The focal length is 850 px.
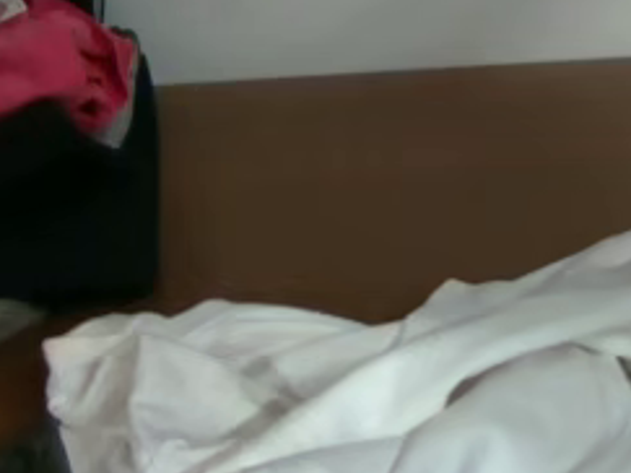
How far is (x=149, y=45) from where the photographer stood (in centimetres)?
62.4

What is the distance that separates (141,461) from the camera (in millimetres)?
310

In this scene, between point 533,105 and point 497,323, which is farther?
point 533,105

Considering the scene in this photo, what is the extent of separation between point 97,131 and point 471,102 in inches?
9.56

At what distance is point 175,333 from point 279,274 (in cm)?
8.2

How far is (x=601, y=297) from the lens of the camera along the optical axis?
0.318 meters

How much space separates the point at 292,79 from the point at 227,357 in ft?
1.063

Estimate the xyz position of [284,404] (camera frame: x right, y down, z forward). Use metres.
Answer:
(-0.010, 0.061, 0.325)

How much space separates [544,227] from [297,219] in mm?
132

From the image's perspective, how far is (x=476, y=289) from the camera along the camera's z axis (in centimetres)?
38.3

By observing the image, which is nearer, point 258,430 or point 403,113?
point 258,430

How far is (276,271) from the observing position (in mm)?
429

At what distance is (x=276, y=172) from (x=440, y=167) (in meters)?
0.097

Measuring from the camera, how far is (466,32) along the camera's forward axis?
60.3cm

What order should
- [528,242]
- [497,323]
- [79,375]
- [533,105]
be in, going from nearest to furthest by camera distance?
[497,323] < [79,375] < [528,242] < [533,105]

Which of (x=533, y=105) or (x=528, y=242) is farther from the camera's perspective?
(x=533, y=105)

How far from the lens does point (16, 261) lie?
397mm

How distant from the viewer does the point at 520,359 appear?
30.5 cm

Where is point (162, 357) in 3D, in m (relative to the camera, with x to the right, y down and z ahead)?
(-0.055, 0.044, 0.338)

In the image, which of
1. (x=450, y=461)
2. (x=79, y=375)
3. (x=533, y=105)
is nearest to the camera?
(x=450, y=461)

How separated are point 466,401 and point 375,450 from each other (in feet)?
0.117

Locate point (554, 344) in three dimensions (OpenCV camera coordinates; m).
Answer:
(0.088, 0.040, 0.305)

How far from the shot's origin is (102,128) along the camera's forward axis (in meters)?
0.464
